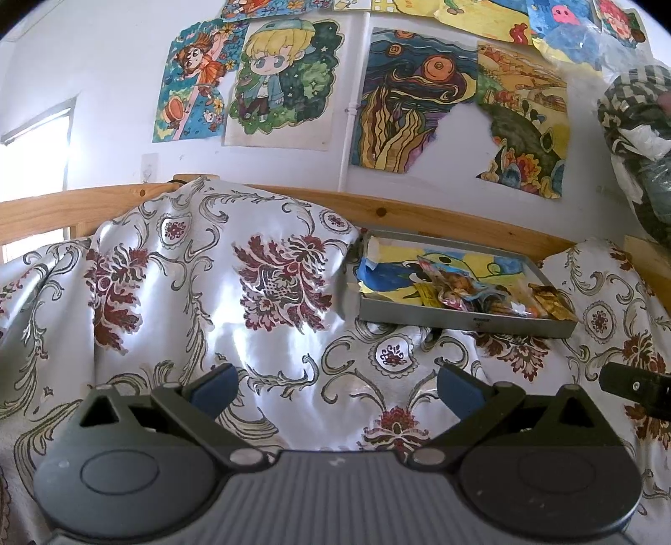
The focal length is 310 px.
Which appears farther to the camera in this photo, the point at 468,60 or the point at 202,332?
the point at 468,60

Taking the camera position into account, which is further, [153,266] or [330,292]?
[330,292]

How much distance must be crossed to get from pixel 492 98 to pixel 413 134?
22.2 centimetres

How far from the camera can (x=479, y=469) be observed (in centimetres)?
5.1

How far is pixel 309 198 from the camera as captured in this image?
2.034 ft

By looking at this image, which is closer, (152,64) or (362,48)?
(362,48)

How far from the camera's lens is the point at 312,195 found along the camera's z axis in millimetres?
617

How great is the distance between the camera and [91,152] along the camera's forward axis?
0.714 meters

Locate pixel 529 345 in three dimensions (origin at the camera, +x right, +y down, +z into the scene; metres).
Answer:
(0.272, 0.077, 0.378)

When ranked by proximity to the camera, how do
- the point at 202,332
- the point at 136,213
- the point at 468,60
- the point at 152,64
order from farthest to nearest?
the point at 152,64
the point at 468,60
the point at 136,213
the point at 202,332

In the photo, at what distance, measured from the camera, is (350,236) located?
0.546 metres

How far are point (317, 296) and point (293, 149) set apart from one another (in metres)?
0.410

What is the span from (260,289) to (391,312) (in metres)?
0.174

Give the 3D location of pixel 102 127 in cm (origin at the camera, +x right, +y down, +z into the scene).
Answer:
(-77.1, -53.3, 68.5)

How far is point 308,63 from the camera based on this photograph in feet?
1.921

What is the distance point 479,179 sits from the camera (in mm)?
626

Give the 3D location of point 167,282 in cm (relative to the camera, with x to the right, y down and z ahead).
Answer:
(-21.2, -1.1, 34.4)

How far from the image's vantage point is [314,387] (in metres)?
0.328

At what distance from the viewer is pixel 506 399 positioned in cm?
8.2

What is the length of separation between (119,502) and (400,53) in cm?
80.4

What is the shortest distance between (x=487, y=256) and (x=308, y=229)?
377mm

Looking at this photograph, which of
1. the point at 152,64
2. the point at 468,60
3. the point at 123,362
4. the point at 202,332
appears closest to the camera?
the point at 123,362

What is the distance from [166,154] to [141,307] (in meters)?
0.616
